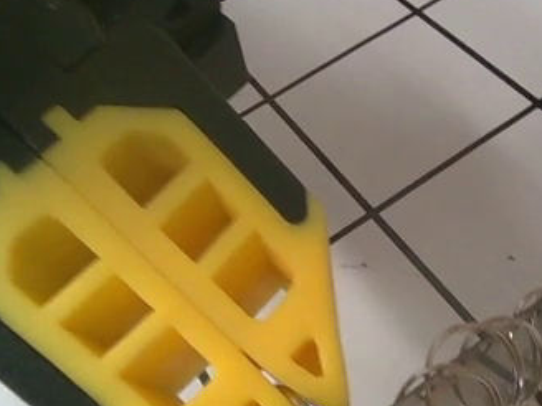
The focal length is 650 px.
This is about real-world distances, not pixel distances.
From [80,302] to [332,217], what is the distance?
212mm

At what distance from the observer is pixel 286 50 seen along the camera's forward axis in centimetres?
38.0

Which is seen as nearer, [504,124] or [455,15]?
[504,124]

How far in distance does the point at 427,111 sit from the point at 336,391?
24.5 centimetres

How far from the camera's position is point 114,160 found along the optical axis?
0.334 feet

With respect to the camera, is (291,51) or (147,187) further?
(291,51)

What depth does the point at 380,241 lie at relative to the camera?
286 mm

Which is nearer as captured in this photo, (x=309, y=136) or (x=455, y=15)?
(x=309, y=136)

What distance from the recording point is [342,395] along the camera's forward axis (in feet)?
0.331

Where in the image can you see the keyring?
(508, 350)

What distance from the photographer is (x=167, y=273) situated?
0.099 meters

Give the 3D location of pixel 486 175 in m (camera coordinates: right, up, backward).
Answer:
(0.099, 0.013, -0.290)

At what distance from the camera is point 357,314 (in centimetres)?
26.8

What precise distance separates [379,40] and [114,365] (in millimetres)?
304

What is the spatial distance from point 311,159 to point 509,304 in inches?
4.86

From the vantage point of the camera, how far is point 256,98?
0.363 m

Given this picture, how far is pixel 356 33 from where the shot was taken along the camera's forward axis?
373 mm

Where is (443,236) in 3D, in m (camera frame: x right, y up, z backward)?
(0.075, -0.015, -0.278)
